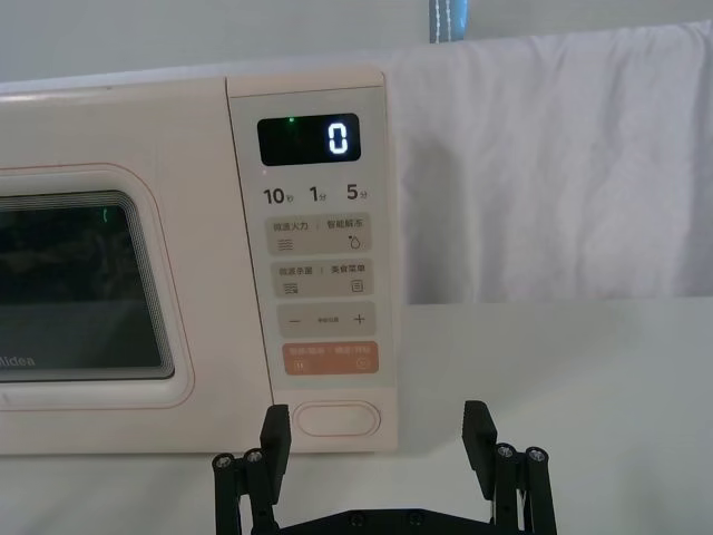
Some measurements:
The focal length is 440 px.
the orange key maximum length ... 58 mm
measured depth of the button ... 288 mm
